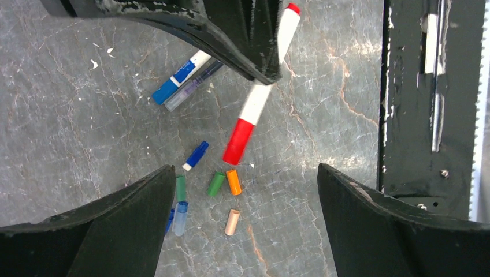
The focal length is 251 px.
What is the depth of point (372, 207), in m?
0.085
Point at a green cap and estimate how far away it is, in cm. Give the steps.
Pixel: (216, 183)
Edge pixels: (210, 195), (221, 172)
Span in pixels = √((221 - 210)² + (195 - 172)²) = 25 px
True span ≈ 3.2 cm
Distance from the camera = focal length × true span / span in pixels = 251 × 3.2 / 25 = 32.1 cm
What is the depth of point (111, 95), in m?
0.303
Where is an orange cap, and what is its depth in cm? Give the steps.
Pixel: (234, 181)
Edge pixels: (230, 169), (237, 195)
Span in pixels = √((237 - 230)² + (195 - 169)²) = 27 px
True span ≈ 3.3 cm
Distance from the camera = focal length × true span / span in pixels = 251 × 3.3 / 27 = 30.7 cm
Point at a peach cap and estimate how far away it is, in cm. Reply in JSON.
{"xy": [233, 222], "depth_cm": 31.2}
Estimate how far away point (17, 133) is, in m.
0.306
